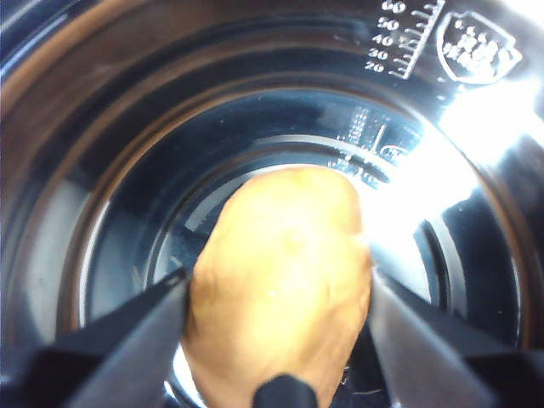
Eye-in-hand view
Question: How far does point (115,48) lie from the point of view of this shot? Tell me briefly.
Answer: Point (115,48) is at a depth of 0.129 meters.

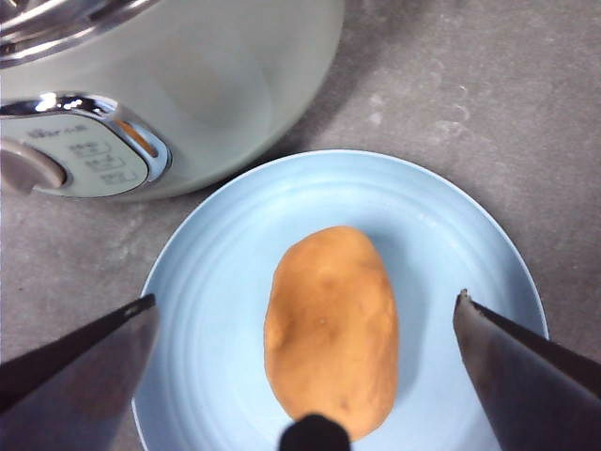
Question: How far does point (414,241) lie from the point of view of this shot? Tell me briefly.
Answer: Point (414,241) is at a depth of 0.236 meters.

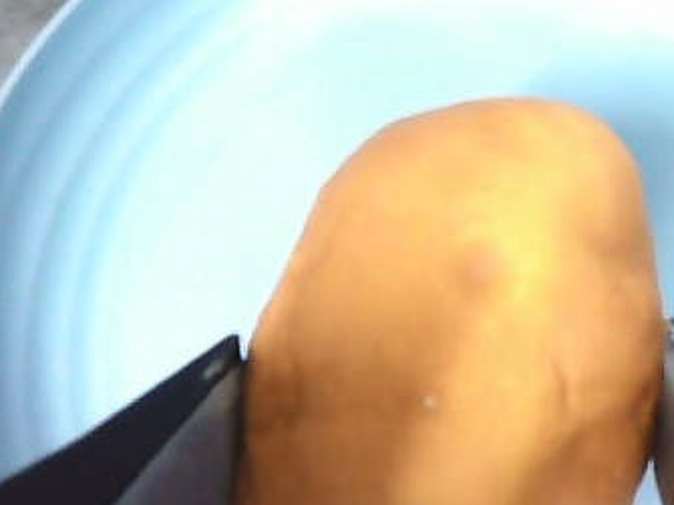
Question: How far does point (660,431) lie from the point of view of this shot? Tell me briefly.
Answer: Point (660,431) is at a depth of 0.118 meters.

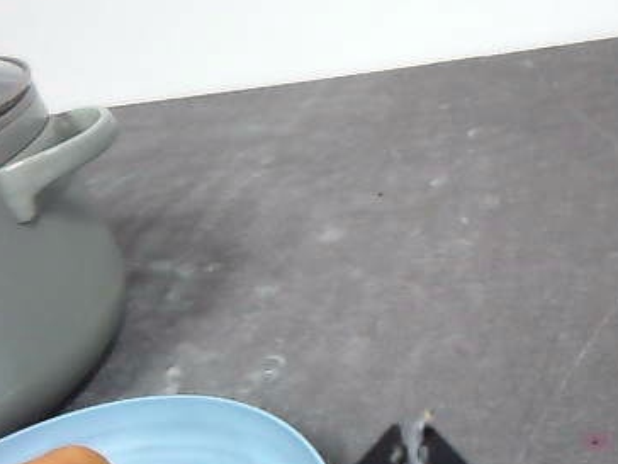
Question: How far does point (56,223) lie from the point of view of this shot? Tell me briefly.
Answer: Point (56,223) is at a depth of 0.364 meters.

